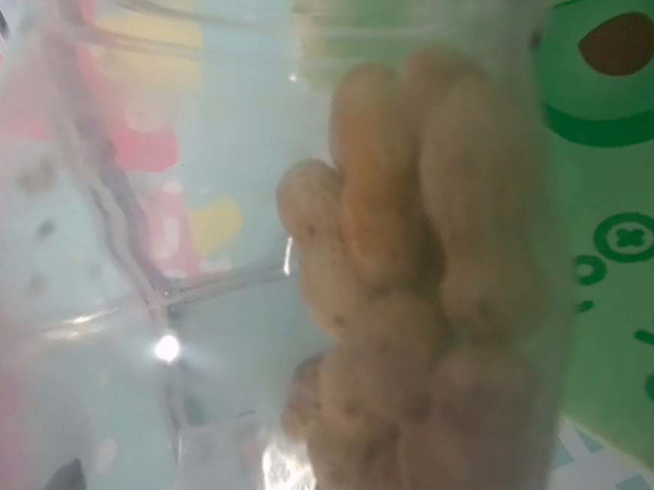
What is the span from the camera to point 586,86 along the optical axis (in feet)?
0.535

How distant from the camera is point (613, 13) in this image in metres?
0.161

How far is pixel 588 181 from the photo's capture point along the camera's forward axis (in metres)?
0.163

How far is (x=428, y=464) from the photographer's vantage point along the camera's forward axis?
6.55 inches

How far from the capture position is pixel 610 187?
0.524ft

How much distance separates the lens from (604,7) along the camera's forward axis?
16.1cm

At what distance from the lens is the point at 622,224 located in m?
0.156
